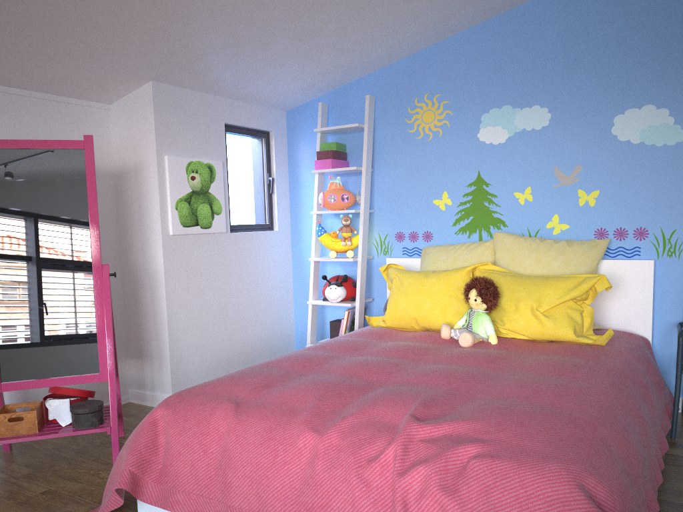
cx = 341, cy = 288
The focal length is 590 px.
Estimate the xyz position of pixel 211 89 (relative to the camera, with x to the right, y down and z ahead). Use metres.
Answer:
(-0.77, -1.18, 3.51)

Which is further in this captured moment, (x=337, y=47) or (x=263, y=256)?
(x=263, y=256)

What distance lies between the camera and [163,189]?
330 cm

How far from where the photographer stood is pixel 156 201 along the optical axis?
3290 mm

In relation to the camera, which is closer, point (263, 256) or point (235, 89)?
point (235, 89)

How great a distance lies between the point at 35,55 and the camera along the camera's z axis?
266cm

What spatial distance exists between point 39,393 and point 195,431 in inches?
61.1

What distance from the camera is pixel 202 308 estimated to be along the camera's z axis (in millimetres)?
3588

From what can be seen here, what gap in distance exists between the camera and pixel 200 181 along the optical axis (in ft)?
11.5

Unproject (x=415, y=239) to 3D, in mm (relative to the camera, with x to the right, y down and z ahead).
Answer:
(476, -319, 3811)

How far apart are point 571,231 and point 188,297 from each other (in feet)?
7.32

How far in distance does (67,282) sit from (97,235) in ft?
0.83

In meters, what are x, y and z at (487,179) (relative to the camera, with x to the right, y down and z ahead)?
(0.87, -0.65, 3.52)

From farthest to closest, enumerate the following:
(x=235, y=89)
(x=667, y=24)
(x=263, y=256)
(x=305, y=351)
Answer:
(x=263, y=256) > (x=235, y=89) > (x=667, y=24) > (x=305, y=351)

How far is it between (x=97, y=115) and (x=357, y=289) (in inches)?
72.1

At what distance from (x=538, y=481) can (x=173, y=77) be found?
9.14ft

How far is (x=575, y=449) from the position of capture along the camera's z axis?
1601 millimetres

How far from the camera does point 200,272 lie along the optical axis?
140 inches

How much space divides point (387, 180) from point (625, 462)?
2.49 m

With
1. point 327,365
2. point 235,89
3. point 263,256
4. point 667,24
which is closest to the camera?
point 327,365

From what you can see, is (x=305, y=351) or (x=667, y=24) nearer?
(x=305, y=351)

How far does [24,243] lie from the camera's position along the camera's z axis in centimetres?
265

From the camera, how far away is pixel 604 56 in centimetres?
312
